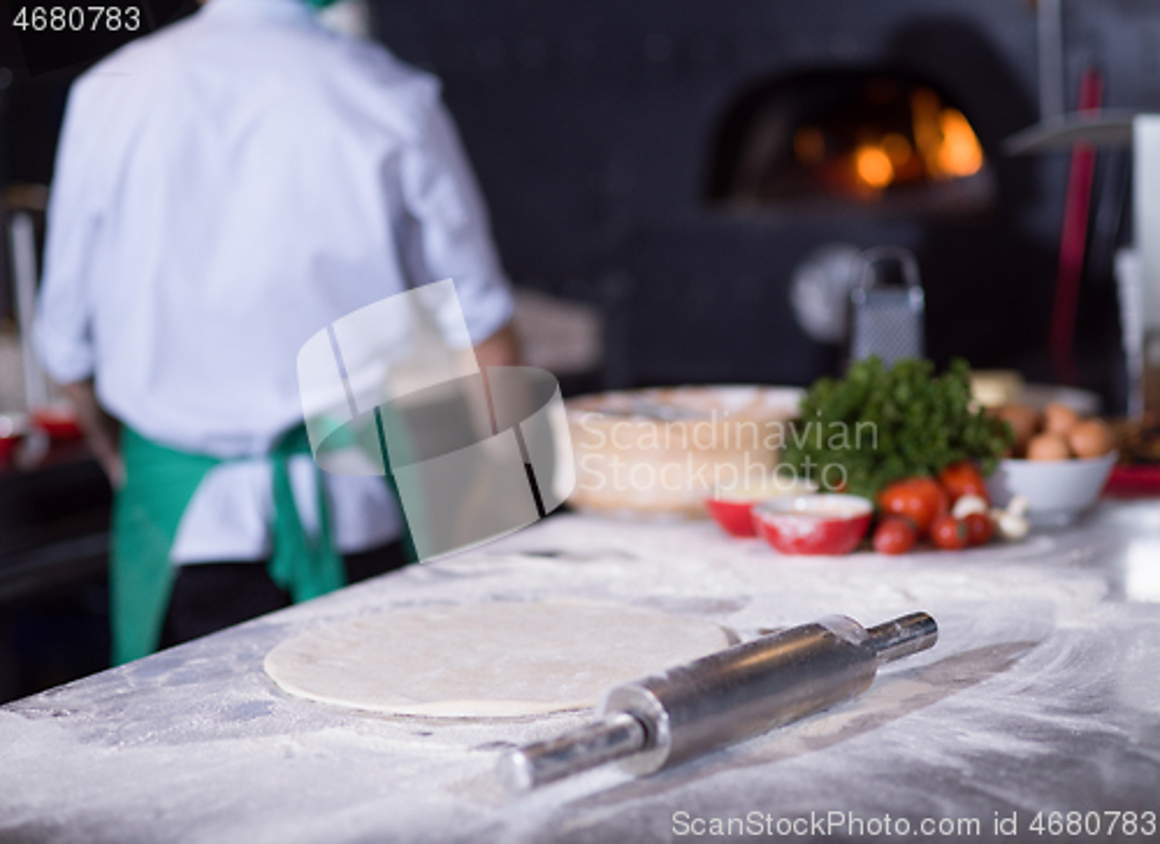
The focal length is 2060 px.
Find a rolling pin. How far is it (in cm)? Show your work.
Position in the image: (720, 696)
Endpoints: (497, 775), (933, 622)
Apparent span = √((933 − 497)² + (775 − 622)²) = 462 px
Real span ≈ 33.9 cm
Depth = focal length × real span / apparent span = 2060 × 33.9 / 462 = 151.2 cm
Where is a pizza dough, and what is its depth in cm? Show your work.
Position in the image: (488, 657)
Endpoints: (270, 671), (729, 643)
Apparent span = √((729 − 270)² + (671 − 643)²) = 460 px
Real span ≈ 38.3 cm
Depth = focal length × real span / apparent span = 2060 × 38.3 / 460 = 171.5 cm
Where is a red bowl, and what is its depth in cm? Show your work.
Position in the image: (815, 522)
Endpoints: (755, 525), (871, 518)
Apparent span = √((871 − 755)² + (525 − 518)²) = 116 px
Real span ≈ 11.4 cm
Depth = focal length × real span / apparent span = 2060 × 11.4 / 116 = 202.4 cm
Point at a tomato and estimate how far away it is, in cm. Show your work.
Position in the image: (915, 501)
Endpoints: (878, 495), (947, 506)
Apparent span = √((947 − 878)² + (506 − 495)²) = 70 px
Real span ≈ 7.0 cm
Depth = focal length × real span / apparent span = 2060 × 7.0 / 70 = 206.0 cm
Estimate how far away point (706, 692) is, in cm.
150.2
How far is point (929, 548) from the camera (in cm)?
206.8
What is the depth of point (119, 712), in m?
1.630
